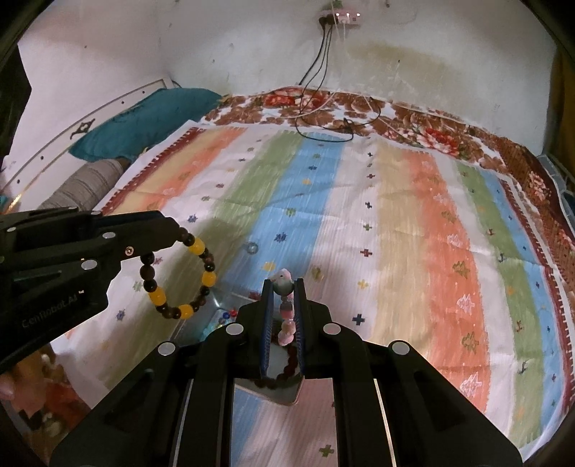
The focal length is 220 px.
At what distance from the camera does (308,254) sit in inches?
13.28

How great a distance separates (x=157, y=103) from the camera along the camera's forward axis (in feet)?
2.324

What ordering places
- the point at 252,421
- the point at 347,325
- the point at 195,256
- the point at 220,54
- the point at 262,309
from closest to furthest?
1. the point at 262,309
2. the point at 252,421
3. the point at 347,325
4. the point at 195,256
5. the point at 220,54

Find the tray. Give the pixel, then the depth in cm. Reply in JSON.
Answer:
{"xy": [266, 390], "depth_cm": 20.4}

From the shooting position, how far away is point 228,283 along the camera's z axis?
0.308 m

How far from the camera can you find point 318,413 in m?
0.180

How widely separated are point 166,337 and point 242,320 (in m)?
0.236

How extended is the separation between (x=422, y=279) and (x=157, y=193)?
591 millimetres

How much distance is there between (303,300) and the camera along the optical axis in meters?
0.097

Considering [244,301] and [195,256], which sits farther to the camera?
[195,256]

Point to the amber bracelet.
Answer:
(179, 273)

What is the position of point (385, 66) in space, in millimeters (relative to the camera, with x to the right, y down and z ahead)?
(399, -681, 637)

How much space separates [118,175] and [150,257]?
0.650 meters

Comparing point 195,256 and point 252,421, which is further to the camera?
point 195,256

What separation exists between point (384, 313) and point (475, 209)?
401 mm

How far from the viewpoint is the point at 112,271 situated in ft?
0.226

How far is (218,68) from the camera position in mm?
836

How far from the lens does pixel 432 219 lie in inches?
14.75

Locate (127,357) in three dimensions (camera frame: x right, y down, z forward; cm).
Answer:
(-21.9, 16.8, 20.9)
